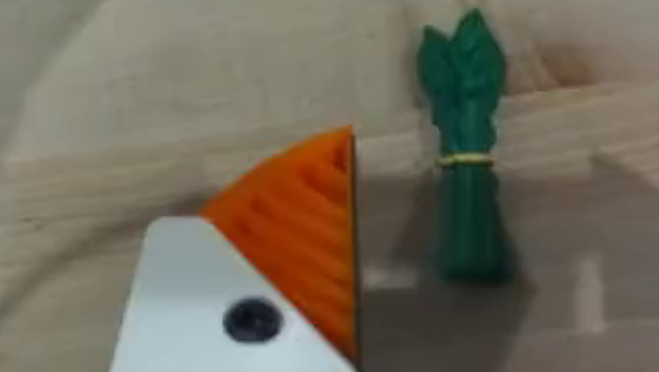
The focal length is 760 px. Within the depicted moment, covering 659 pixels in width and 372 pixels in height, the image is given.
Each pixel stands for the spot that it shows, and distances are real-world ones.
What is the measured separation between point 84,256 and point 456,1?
14.9 centimetres

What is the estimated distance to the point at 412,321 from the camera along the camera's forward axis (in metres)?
0.254

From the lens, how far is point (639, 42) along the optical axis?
0.833 ft

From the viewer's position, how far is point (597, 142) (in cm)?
25.8

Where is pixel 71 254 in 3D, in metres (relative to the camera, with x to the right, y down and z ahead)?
(-0.085, 0.022, 0.251)

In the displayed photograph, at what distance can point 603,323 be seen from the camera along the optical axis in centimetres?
25.4

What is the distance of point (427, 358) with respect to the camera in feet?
0.834

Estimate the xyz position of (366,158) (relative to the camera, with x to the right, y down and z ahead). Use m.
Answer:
(0.013, -0.009, 0.252)

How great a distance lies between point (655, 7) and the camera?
0.252 meters

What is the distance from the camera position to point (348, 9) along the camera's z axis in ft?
0.815

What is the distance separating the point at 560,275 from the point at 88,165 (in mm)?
161

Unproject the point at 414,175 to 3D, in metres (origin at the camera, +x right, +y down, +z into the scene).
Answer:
(0.029, -0.004, 0.252)

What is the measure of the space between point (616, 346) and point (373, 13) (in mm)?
138

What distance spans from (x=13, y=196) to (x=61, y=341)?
5.0 cm

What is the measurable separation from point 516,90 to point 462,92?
0.032m

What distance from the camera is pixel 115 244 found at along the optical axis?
0.251 metres

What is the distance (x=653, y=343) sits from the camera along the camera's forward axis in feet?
0.833

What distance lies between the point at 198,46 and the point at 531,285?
13.6 cm
